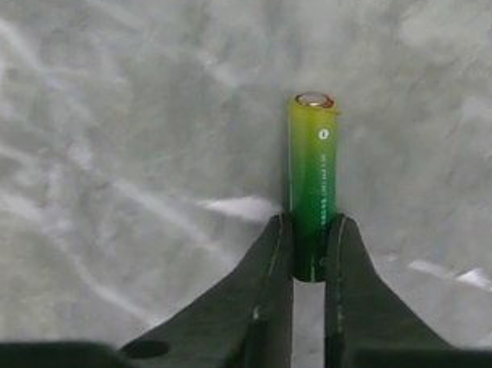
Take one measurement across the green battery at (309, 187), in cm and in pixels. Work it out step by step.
Actual size ≈ 1.0 cm
Edge pixels: (289, 187), (334, 187)
Size in the image = 334 − 289 = 45 px
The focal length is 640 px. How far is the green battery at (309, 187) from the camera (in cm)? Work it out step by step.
Distance from the camera = focal length × actual size / size in the image = 640 × 1.0 / 45 = 14.2 cm
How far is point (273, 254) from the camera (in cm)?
11.7
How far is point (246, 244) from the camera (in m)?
0.153
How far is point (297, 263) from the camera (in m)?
0.143
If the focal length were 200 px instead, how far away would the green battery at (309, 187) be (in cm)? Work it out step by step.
Distance from the camera = focal length × actual size / size in the image = 200 × 1.0 / 45 = 4.4 cm
